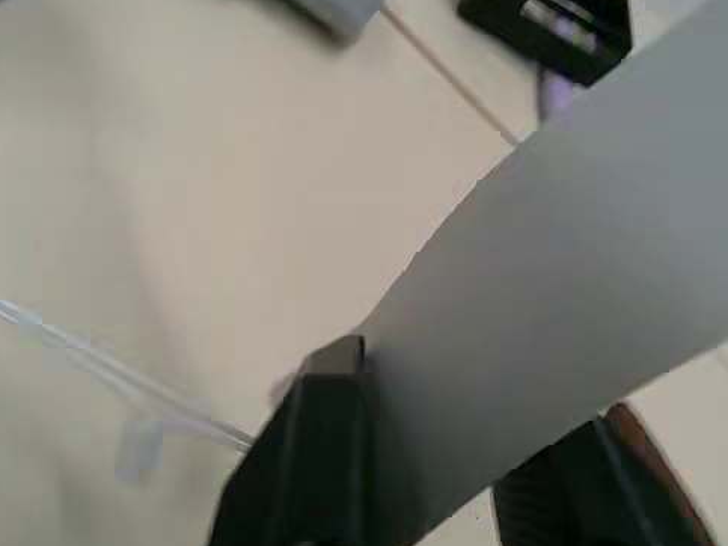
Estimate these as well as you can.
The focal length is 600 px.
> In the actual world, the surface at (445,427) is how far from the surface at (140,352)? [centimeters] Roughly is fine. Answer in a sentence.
The direct distance between the surface at (445,427) and the surface at (140,352) works out to 11 centimeters.
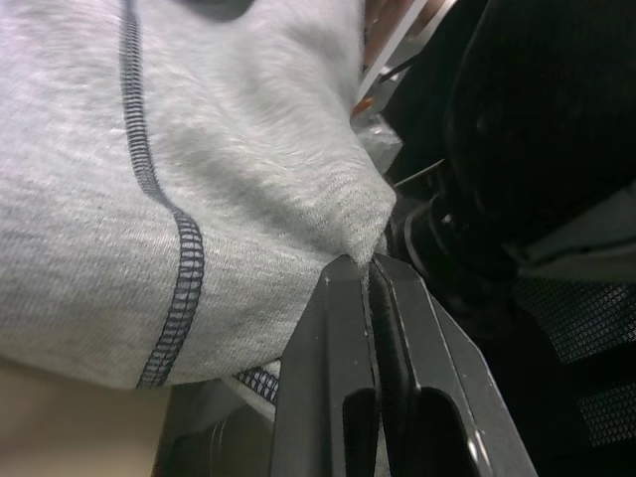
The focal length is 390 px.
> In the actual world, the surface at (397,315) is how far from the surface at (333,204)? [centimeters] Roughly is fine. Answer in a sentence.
The direct distance between the surface at (397,315) and the surface at (333,204) works out to 4 centimeters.
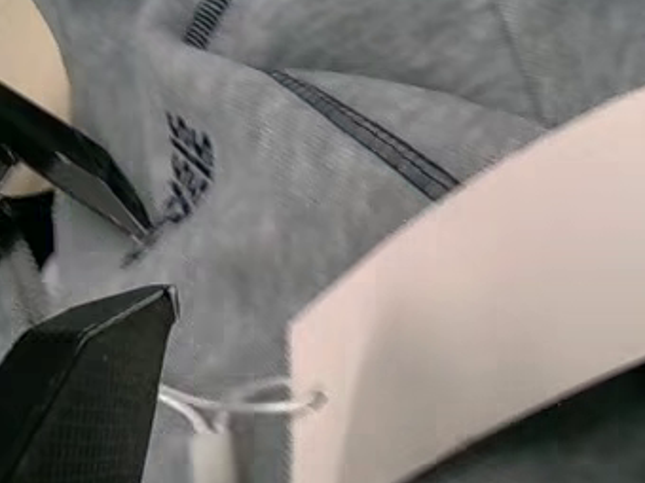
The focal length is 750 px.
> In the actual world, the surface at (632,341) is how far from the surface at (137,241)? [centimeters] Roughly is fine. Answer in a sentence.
The direct distance between the surface at (632,341) and the surface at (137,241) works out to 15 centimeters.
